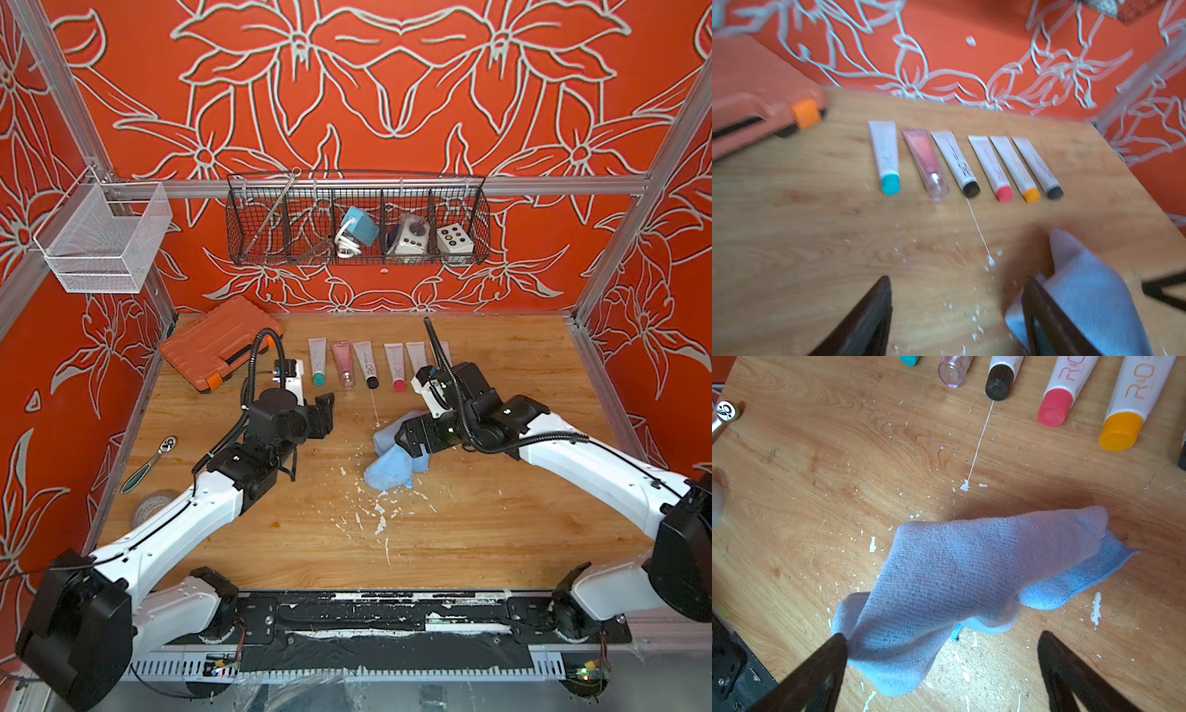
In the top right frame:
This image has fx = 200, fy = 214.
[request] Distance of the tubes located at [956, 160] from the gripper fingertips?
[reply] approximately 0.309 m
